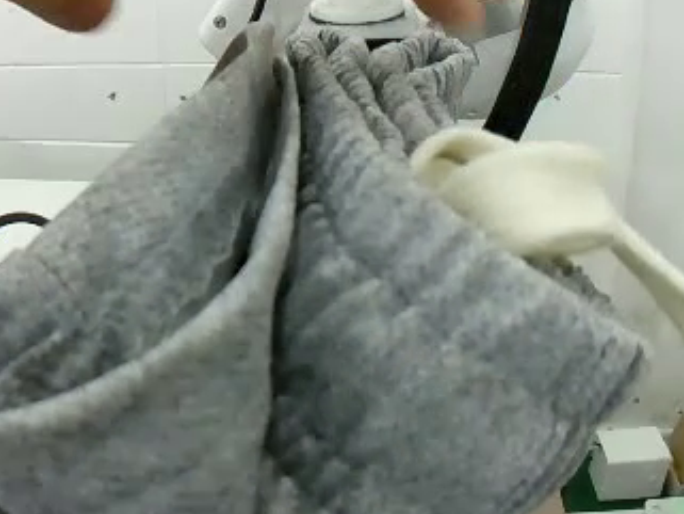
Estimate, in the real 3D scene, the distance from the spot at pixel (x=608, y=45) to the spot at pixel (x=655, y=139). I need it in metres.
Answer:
around 0.243 m
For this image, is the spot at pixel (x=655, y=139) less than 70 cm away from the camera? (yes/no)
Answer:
no
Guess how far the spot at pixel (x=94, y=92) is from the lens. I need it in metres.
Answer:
around 1.702 m
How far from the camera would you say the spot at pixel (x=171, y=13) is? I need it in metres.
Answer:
around 1.640 m
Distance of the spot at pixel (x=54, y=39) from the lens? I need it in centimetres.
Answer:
around 165.4 cm
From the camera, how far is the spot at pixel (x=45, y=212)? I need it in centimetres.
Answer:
around 124.4 cm
